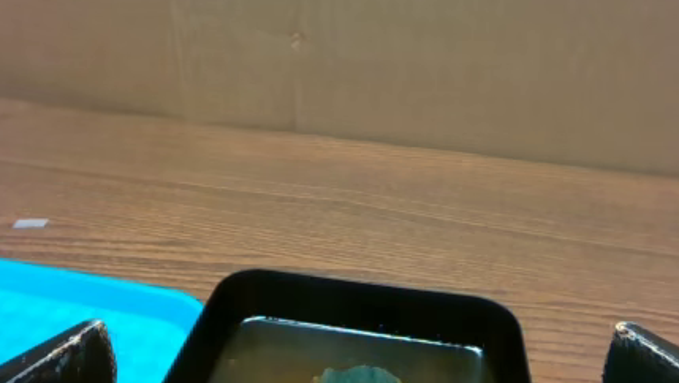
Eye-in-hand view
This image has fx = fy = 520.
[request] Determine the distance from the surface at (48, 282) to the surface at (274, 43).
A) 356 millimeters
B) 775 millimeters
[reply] A)
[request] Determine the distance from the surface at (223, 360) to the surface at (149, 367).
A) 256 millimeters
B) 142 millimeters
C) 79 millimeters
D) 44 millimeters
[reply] D)
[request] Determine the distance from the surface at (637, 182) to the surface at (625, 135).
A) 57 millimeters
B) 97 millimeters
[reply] A)
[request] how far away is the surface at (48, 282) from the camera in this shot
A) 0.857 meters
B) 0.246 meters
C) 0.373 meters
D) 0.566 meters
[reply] C)
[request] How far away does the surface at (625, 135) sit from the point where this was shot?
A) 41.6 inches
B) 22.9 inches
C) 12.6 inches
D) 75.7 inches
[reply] B)
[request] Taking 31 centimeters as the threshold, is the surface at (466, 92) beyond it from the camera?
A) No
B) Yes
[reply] B)
